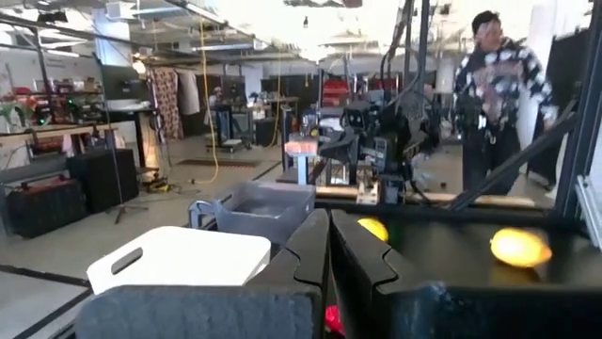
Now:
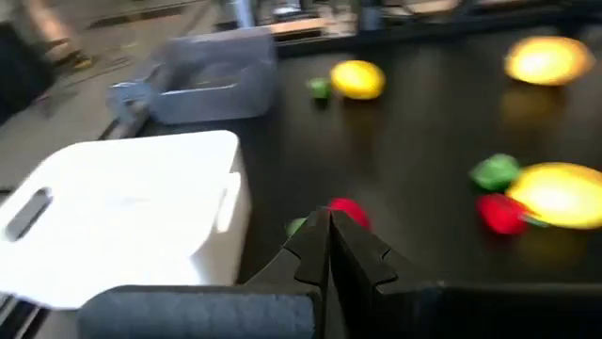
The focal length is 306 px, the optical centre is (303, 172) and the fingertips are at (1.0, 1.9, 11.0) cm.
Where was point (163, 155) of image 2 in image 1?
[220, 245]
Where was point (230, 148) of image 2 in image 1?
[265, 247]
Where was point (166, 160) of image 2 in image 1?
[220, 249]
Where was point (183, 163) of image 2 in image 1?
[231, 253]
